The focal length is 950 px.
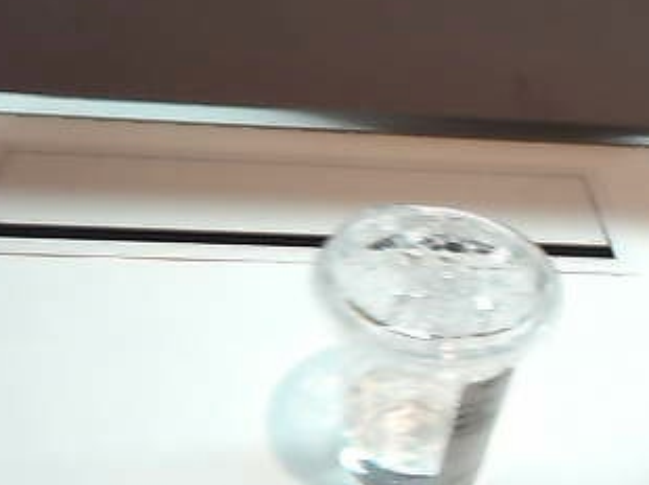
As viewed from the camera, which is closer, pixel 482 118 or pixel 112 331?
pixel 112 331

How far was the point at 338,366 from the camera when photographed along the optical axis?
0.476 metres

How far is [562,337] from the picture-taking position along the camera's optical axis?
0.498 metres

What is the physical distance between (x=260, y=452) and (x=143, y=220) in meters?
0.195

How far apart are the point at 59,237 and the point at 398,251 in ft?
0.843

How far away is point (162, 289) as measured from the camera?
0.521 meters

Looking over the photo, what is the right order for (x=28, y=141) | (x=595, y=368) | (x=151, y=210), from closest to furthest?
(x=595, y=368) → (x=151, y=210) → (x=28, y=141)

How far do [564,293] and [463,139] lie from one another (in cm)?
17.8

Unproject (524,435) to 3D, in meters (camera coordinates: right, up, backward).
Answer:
(0.093, -0.090, -0.440)

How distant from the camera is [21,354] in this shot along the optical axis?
47.8cm

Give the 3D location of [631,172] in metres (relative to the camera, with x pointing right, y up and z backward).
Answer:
(0.213, 0.048, -0.642)

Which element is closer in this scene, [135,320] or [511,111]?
[135,320]

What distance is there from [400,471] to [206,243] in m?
0.216

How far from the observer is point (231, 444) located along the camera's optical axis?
1.420ft

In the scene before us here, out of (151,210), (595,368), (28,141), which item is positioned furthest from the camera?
(28,141)

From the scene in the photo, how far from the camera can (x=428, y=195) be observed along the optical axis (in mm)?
608

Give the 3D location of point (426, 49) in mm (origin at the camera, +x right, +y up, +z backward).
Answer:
(67, 129, -625)

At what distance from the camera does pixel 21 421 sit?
0.443 m

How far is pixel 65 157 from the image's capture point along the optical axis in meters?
0.627

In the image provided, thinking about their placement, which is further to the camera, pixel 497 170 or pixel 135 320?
pixel 497 170

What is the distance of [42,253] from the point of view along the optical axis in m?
0.543

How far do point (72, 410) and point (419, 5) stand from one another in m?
0.327

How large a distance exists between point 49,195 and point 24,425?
18.9 centimetres
